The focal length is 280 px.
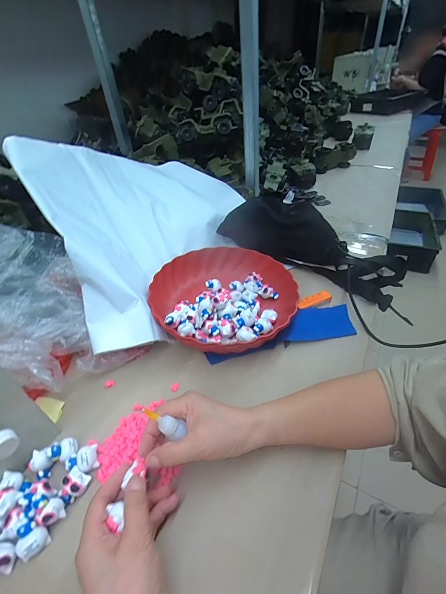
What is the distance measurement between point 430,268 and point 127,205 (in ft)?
6.430

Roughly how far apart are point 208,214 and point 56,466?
537 mm

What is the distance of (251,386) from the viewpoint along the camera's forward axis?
398mm

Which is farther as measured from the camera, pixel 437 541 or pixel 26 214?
pixel 26 214

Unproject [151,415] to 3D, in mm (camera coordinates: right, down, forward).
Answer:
(-70, 114, 276)

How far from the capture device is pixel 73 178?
54.2 centimetres

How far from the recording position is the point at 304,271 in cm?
59.1

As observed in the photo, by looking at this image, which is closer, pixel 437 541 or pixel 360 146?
pixel 437 541

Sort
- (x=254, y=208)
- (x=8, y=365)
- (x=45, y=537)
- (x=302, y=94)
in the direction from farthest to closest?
(x=302, y=94) → (x=254, y=208) → (x=8, y=365) → (x=45, y=537)

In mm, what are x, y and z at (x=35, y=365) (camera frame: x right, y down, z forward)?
(-237, 87, 360)

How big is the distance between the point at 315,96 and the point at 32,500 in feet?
5.408

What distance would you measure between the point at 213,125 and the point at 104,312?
728 mm

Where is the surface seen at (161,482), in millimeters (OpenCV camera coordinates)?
(-67, 203, 311)

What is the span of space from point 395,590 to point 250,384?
27.0cm

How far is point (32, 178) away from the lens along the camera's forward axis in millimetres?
468

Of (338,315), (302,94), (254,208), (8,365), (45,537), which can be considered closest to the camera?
(45,537)

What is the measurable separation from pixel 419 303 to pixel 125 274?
1916mm

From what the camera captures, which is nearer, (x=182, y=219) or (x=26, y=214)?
(x=26, y=214)

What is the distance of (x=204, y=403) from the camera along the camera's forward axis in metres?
0.299

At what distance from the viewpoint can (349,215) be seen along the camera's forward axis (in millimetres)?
821

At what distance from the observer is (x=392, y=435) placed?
313 mm

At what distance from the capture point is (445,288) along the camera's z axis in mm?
1790

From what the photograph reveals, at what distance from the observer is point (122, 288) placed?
426 mm
